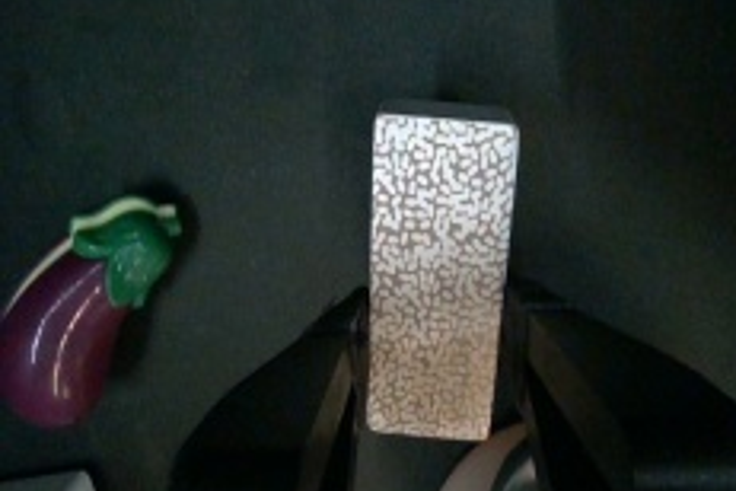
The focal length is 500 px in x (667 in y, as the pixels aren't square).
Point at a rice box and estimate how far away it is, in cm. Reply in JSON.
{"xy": [444, 269], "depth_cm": 13.3}
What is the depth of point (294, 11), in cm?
18.2
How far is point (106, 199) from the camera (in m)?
0.21
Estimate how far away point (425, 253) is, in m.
0.13
